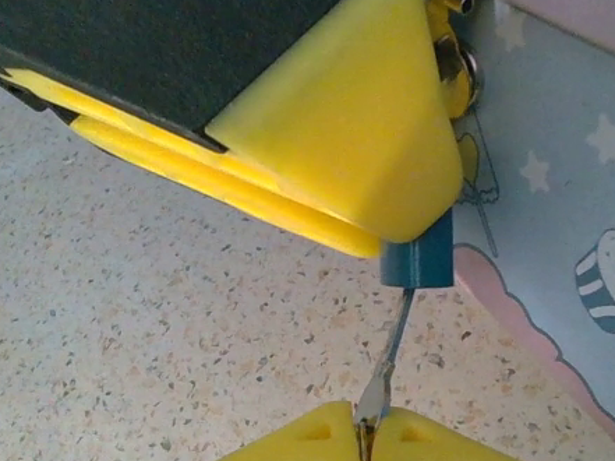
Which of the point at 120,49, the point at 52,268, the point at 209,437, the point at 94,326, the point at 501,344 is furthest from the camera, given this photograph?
the point at 52,268

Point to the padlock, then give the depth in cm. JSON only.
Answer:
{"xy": [417, 264], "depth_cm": 8.8}

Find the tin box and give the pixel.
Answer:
(608, 215)

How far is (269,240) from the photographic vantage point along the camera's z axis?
21.9 centimetres

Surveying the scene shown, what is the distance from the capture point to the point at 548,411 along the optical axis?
0.478 ft

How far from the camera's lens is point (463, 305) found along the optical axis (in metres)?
0.173

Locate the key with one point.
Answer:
(388, 354)

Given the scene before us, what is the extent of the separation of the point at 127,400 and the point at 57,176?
14.8 centimetres

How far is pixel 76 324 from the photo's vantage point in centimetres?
23.4

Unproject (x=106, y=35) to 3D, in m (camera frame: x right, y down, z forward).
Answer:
(-0.022, -0.022, 0.063)

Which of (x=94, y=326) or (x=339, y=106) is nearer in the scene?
(x=339, y=106)

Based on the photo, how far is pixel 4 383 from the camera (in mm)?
231

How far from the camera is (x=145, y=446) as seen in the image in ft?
0.620

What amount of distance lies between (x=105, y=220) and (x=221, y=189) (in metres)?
0.185

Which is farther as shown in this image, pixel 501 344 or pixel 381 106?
pixel 501 344

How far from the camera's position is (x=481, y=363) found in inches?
6.30

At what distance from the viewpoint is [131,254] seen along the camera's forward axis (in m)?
0.245

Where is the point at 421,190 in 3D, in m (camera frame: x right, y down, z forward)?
(0.018, -0.006, 0.084)

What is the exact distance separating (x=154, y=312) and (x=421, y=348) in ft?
0.358

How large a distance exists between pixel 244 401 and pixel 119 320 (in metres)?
0.072
